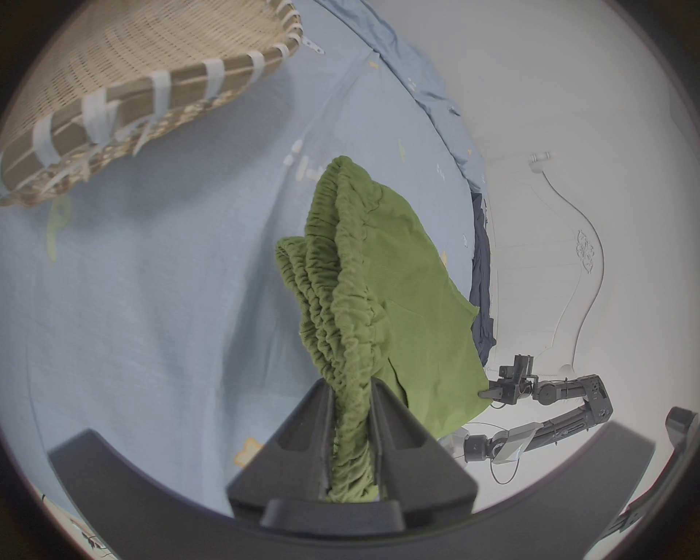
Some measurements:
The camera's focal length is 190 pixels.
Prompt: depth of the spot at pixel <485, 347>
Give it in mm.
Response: 648 mm from the camera.

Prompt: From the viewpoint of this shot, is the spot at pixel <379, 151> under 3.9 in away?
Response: No.

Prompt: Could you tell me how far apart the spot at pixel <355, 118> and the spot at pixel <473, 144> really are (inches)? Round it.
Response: Close to 31 in.

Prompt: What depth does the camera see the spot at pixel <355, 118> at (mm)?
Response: The spot at pixel <355, 118> sits about 204 mm away.

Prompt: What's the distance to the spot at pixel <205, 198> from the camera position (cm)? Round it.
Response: The camera is 10 cm from the spot at pixel <205, 198>.

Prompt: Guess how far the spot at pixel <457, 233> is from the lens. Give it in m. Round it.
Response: Roughly 0.47 m.

